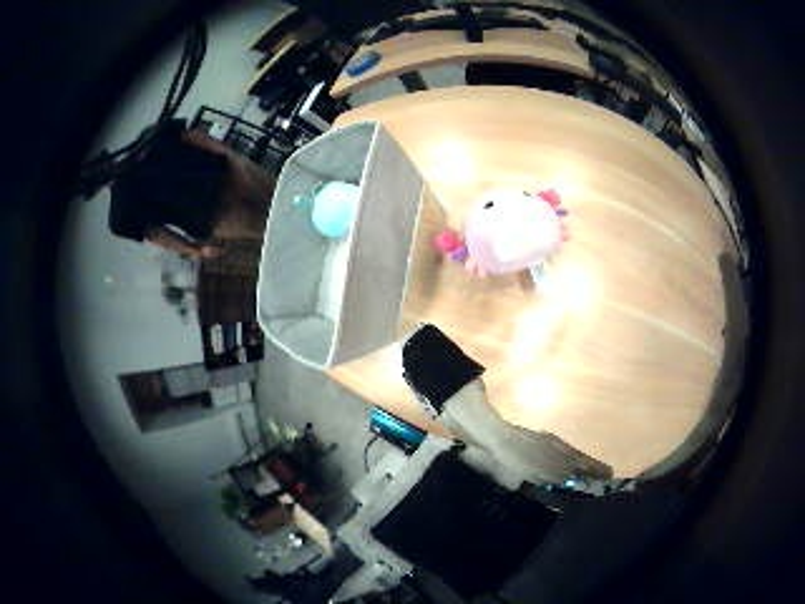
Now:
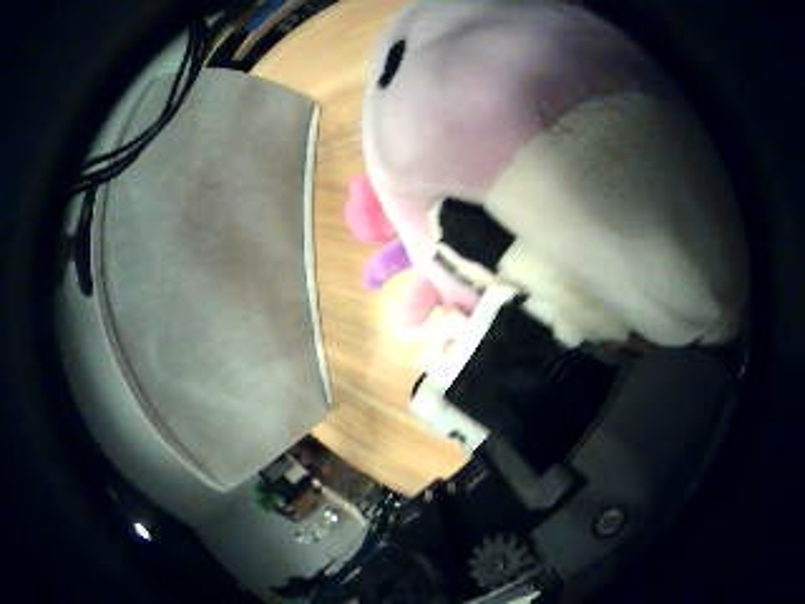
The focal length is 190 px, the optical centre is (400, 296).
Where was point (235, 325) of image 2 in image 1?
[388, 260]
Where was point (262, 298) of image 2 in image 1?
[397, 255]
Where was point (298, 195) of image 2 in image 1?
[413, 219]
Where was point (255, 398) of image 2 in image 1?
[379, 302]
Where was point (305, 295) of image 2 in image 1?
[406, 264]
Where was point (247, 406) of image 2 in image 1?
[375, 304]
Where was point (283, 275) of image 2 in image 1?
[404, 250]
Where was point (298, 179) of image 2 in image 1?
[414, 213]
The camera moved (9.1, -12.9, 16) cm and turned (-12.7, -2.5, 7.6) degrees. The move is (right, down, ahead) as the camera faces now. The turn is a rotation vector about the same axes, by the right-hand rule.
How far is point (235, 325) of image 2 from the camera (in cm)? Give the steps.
Match in image 1: (388, 260)
Lens distortion: too large to triangulate
Estimated depth ~ 9.7 cm
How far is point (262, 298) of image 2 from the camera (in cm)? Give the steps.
Match in image 1: (397, 255)
Lens distortion: too large to triangulate
Estimated depth ~ 11.4 cm
